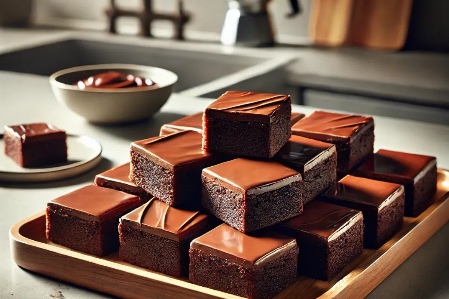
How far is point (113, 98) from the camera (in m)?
1.223
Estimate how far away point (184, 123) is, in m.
1.064
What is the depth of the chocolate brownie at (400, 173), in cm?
104.3
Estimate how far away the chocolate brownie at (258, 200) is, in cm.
95.4
